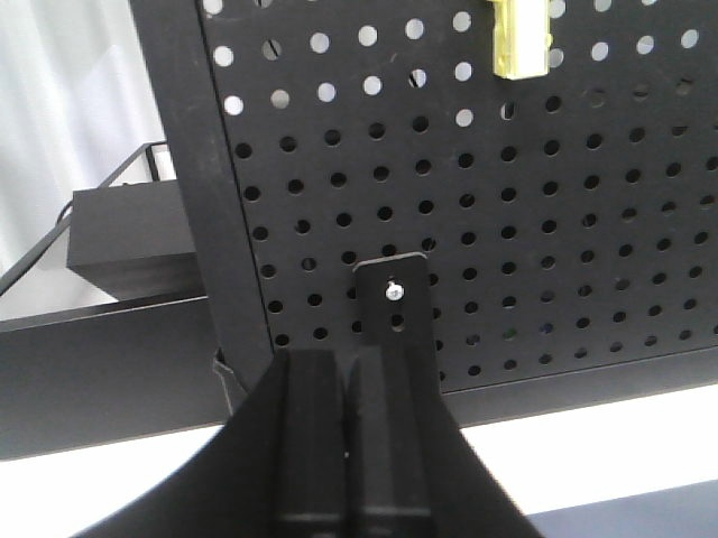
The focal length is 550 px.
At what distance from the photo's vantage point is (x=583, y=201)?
21.6 centimetres

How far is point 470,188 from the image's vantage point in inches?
8.28

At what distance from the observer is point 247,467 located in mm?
73

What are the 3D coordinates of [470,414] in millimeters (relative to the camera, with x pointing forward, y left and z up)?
(251, -56, -77)

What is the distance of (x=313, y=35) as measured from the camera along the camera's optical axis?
185 millimetres

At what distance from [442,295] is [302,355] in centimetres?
13.0

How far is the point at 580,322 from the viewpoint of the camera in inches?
9.51

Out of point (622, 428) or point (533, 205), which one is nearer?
point (533, 205)

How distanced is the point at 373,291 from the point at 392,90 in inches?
3.07

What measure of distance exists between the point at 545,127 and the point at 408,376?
141 millimetres

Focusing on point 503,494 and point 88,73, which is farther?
point 88,73

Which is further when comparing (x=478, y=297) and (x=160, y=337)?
(x=160, y=337)

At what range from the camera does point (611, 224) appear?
0.221m

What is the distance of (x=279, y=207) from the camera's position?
20.7 centimetres

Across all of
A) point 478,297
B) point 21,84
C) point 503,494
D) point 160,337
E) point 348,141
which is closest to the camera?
point 503,494

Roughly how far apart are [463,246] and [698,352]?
4.89 inches

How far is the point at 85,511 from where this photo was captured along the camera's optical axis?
0.249 meters

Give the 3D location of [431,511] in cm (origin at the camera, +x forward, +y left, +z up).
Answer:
(6.6, -1.0, -3.2)

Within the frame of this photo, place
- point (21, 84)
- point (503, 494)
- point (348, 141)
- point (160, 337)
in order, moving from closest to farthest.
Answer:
point (503, 494), point (348, 141), point (160, 337), point (21, 84)

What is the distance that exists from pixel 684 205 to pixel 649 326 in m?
0.056

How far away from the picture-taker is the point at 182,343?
263 millimetres

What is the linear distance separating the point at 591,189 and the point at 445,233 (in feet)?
0.191

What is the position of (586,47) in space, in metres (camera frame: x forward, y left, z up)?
(0.195, -0.084, 0.069)
